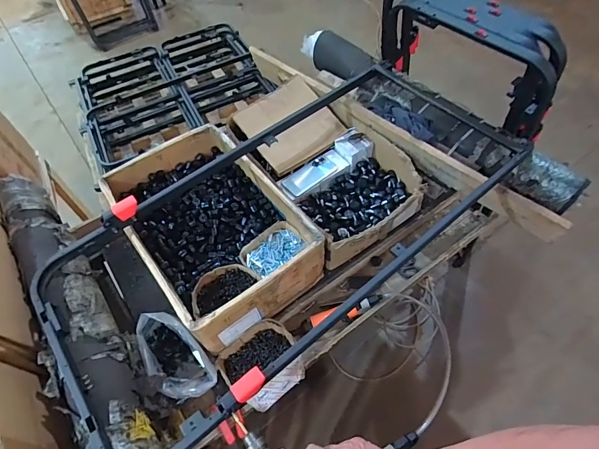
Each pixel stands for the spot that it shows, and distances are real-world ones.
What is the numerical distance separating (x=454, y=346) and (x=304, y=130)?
1113 mm

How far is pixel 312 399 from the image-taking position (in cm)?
145.5

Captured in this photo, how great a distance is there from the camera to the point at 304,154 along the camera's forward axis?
111.7 cm

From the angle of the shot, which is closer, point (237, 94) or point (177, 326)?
point (177, 326)

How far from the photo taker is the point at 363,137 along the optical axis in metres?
1.117

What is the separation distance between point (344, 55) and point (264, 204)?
0.627 metres

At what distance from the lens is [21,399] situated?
0.674 m

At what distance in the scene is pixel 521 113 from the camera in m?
1.055

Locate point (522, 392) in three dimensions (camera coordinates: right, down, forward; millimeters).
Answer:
(860, 648, 1431)

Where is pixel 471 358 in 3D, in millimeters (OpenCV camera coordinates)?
(702, 548, 1512)

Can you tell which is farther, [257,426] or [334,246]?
[257,426]

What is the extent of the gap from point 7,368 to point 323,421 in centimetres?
110.5

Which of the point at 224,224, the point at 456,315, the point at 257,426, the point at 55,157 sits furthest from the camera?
the point at 55,157

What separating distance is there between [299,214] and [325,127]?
393 millimetres

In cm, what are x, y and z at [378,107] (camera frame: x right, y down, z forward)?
(23.9, -35.5, 112.1)

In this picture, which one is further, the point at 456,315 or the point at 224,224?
the point at 456,315

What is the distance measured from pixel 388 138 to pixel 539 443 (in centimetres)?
83.4

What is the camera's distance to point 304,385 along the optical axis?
1.470m

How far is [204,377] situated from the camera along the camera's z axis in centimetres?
83.2

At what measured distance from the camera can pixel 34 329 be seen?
2.498 feet

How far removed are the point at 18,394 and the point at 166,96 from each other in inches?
78.68

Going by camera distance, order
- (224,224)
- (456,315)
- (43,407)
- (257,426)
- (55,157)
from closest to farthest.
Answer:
(43,407) → (224,224) → (257,426) → (456,315) → (55,157)

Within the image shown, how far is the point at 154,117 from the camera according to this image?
2.310 metres
